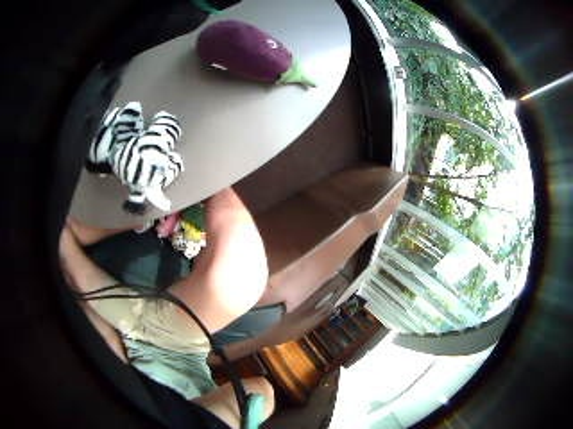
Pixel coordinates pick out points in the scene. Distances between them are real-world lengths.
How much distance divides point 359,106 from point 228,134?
1.24 m

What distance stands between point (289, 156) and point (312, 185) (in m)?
0.28

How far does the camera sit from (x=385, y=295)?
3916mm

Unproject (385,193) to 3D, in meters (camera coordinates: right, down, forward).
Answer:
(0.571, -0.077, 0.706)

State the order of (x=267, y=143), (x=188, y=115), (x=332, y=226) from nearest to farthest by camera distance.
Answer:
(x=188, y=115), (x=267, y=143), (x=332, y=226)

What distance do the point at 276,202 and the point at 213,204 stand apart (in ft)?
2.07

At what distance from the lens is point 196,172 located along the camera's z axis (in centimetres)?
18.1

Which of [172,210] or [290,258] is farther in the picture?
[290,258]

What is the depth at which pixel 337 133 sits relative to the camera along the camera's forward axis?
896 millimetres

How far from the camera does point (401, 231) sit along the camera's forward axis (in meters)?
1.97

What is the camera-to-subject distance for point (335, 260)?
770mm

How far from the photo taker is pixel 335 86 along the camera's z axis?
0.767 ft

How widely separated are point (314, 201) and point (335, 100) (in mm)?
743

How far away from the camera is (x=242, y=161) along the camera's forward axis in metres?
0.22

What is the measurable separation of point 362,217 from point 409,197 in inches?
56.18

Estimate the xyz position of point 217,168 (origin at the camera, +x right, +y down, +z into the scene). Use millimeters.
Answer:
(-119, -62, 199)

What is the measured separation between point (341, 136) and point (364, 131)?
0.35m

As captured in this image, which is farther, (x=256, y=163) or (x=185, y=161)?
(x=256, y=163)

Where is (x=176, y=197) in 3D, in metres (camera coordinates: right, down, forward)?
(-0.186, -0.015, 0.177)

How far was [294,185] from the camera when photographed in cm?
88.2

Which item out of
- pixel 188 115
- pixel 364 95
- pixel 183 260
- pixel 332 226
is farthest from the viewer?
pixel 364 95

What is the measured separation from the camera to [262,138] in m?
0.22

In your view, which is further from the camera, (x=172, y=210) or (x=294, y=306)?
(x=294, y=306)
